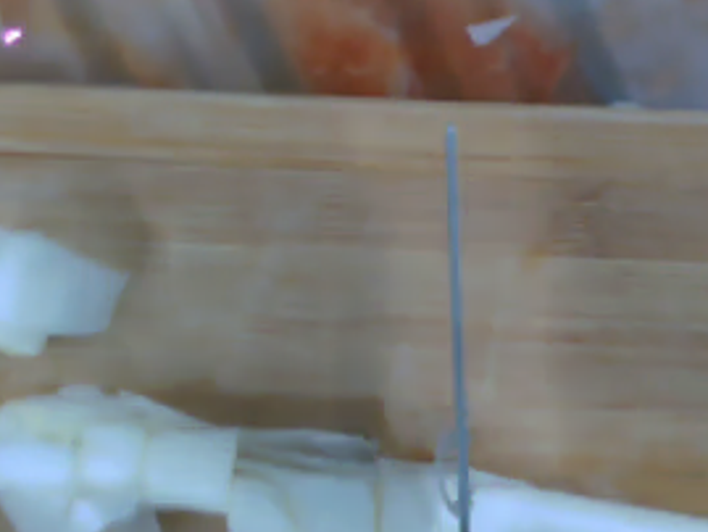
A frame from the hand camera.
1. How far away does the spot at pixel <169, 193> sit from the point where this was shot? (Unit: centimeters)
31.8
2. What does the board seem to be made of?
Wood, possibly bamboo
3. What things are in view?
Board, pale cut pieces, thin grey blade-like strip, blurry orange-and-grey background
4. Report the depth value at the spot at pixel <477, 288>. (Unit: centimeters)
31.2
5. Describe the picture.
A thin grey blade-like strip stands over pale, whitish cut pieces on a light brown surface, with a blurry orange and grey area behind.
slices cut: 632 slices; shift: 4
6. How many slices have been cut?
632 slices
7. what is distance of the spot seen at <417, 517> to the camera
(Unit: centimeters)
30.3
